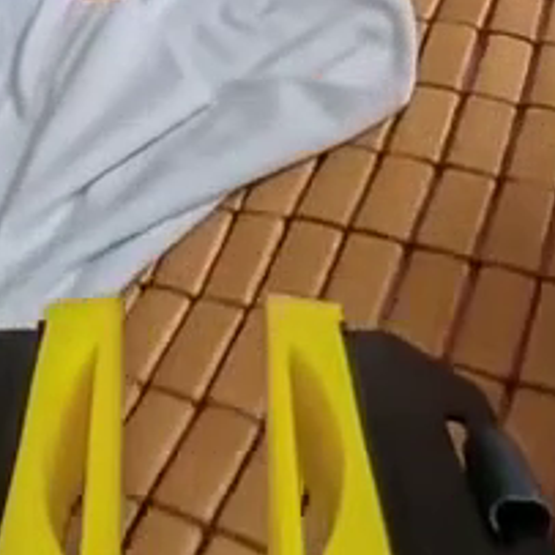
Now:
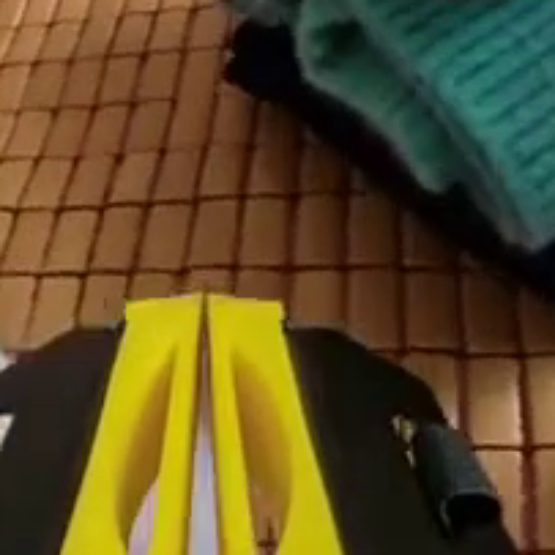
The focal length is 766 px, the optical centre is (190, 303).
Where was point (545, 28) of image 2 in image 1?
out of view
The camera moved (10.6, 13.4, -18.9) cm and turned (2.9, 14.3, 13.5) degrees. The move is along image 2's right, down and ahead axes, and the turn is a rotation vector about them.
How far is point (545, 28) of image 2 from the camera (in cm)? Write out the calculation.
In image 1: out of view, so can't triangulate
Estimated depth ≈ 22.9 cm
